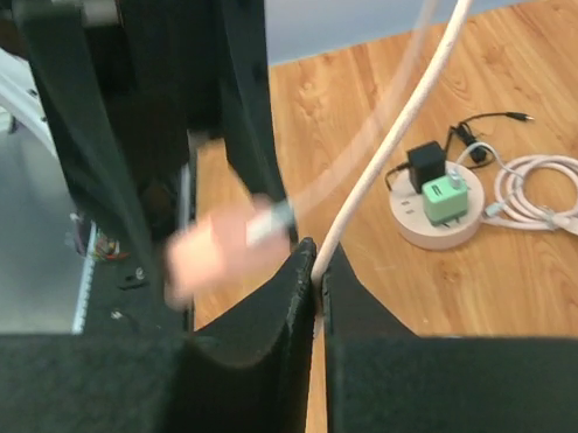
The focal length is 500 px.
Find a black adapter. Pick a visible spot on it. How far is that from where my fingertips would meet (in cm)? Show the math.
Where the fingertips would meet: at (320, 249), depth ~ 14.9 cm
Black adapter: at (426, 158), depth ~ 51.3 cm
Forward = object depth - fingertip depth = 51.3 - 14.9 = 36.4 cm
Right of the fingertips ~ 9.3 cm
Down from the fingertips ~ -4.6 cm
Distance = sqrt(forward**2 + right**2 + down**2) = sqrt(36.4**2 + 9.3**2 + (-4.6)**2) = 37.8 cm
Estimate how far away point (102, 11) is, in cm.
20.4
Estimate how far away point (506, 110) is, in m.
0.636
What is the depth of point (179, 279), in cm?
20.3
